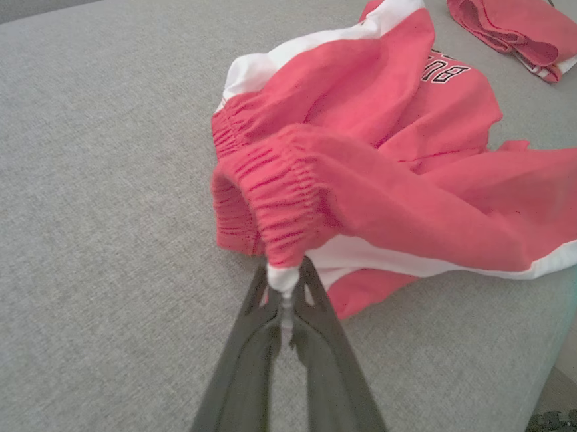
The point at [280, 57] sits 18.4 cm from the camera.
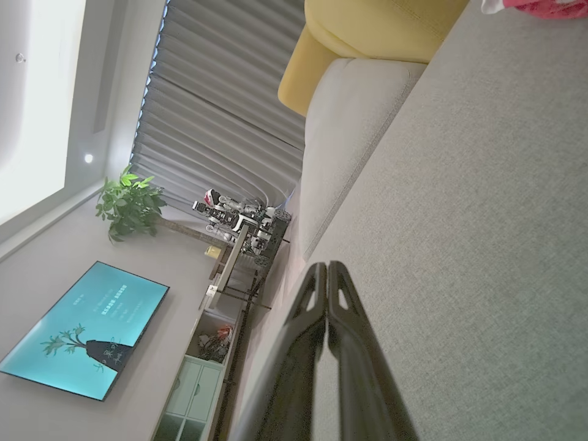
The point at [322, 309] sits 8.2 cm from the camera.
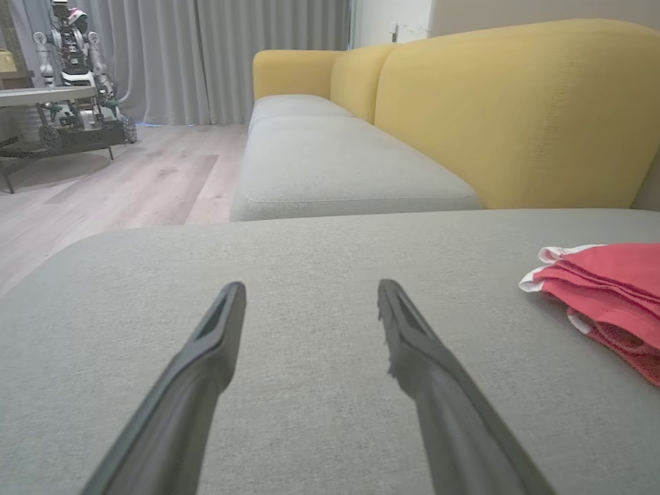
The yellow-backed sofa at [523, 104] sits 69.9 cm from the camera.
